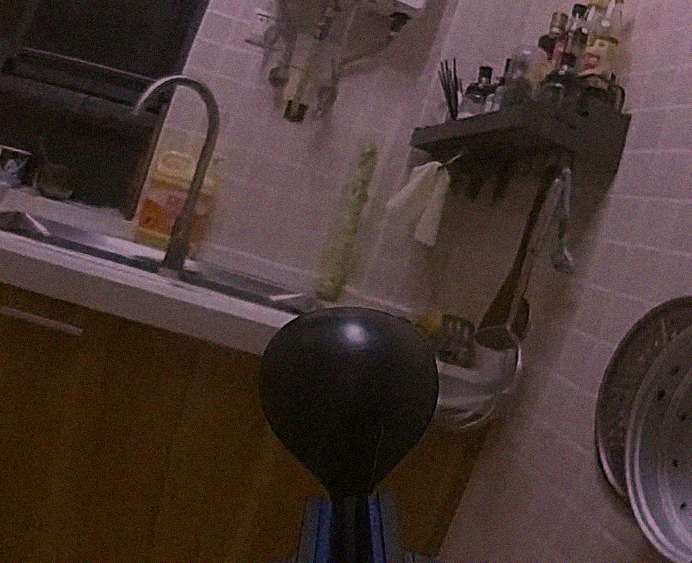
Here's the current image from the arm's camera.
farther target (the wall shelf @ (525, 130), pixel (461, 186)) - pixel (461, 186)
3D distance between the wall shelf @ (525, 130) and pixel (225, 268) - 0.78 metres
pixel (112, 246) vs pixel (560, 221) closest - pixel (560, 221)
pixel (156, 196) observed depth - 1.37 metres
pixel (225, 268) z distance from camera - 1.45 metres
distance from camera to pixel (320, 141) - 1.52 metres
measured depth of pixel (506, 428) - 1.03 metres
